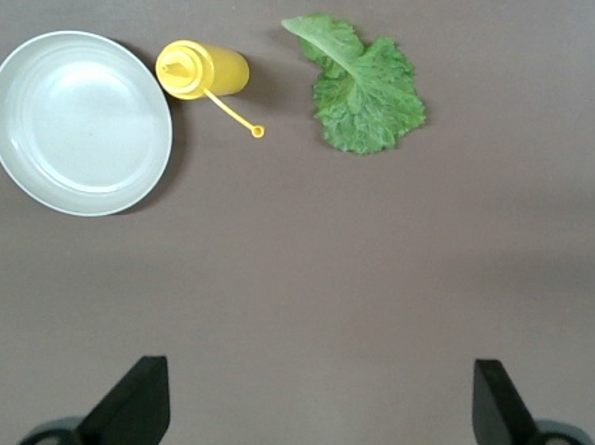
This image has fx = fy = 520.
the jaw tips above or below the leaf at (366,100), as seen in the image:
below
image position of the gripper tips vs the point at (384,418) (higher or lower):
higher
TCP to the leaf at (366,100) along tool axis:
0.39 meters
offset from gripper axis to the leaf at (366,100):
right 0.02 meters / up 0.10 meters
